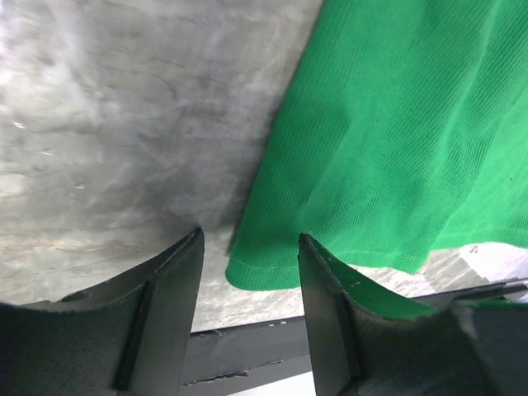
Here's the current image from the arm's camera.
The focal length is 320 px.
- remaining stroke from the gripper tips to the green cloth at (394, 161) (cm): 3.5
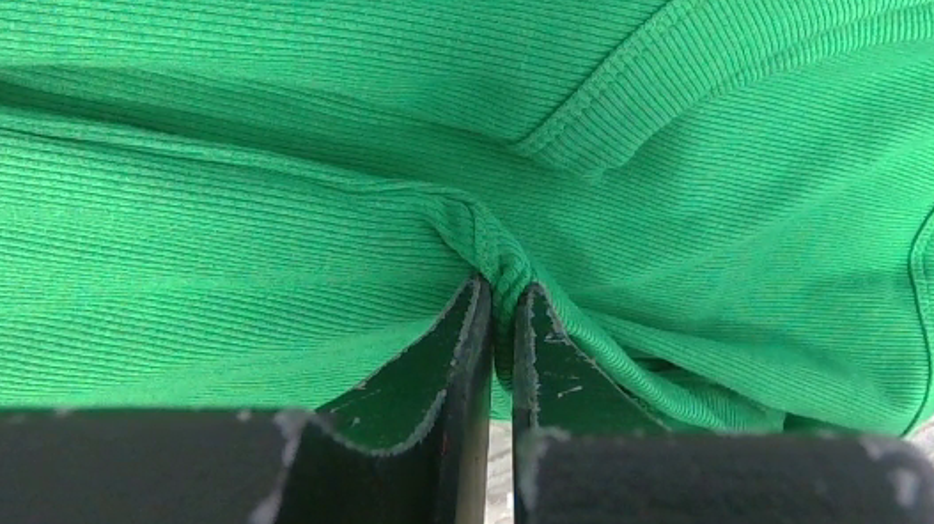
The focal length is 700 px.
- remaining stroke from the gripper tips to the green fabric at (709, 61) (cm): 4.1
